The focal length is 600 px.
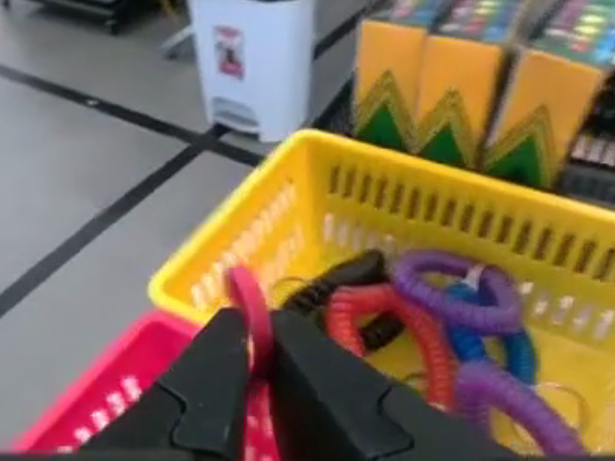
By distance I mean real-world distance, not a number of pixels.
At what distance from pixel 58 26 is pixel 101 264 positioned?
1777 millimetres

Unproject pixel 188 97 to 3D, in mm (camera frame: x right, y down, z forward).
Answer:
(-466, -516, 2296)

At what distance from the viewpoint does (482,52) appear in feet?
0.77

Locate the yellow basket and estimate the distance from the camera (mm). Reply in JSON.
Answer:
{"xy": [478, 229], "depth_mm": 248}

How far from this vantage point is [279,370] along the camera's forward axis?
92 millimetres

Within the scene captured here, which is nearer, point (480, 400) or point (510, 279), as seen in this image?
point (480, 400)

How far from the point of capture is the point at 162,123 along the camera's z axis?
2.16 m

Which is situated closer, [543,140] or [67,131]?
[543,140]

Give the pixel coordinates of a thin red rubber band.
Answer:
(257,328)

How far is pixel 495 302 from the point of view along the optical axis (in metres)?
0.23

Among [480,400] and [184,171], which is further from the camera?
[184,171]

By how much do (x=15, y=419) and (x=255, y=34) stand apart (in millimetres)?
1251

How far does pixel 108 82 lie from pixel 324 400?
2544 millimetres

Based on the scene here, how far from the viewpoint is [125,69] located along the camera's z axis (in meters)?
2.47

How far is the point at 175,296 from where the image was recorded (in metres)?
0.20

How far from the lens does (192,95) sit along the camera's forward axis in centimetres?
230.7

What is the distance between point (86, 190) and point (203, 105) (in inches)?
24.16

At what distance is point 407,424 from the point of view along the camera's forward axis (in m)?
0.07

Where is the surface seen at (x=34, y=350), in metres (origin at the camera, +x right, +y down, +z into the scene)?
(-0.672, 0.296, 1.389)
